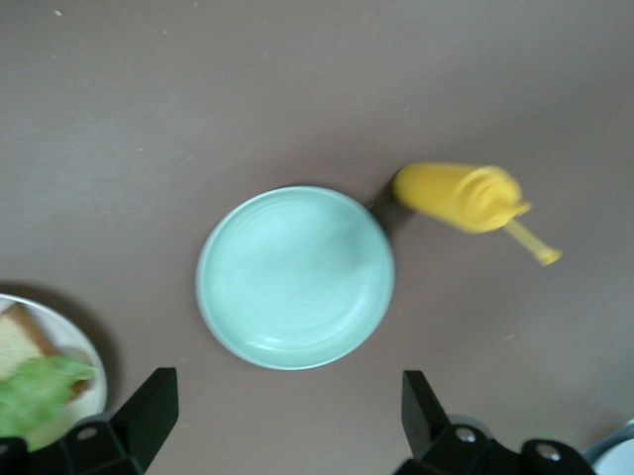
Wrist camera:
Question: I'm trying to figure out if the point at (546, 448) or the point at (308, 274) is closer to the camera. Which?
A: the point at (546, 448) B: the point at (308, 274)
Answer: A: the point at (546, 448)

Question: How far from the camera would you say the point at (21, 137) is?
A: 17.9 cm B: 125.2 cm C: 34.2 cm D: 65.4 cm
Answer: C: 34.2 cm

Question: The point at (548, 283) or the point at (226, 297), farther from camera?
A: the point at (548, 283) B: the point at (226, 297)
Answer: A: the point at (548, 283)

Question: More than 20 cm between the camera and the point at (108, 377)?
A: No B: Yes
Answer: B: Yes

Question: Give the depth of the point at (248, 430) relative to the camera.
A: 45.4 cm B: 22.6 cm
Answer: A: 45.4 cm

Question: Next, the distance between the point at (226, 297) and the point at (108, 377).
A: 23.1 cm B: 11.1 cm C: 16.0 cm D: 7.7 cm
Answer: C: 16.0 cm

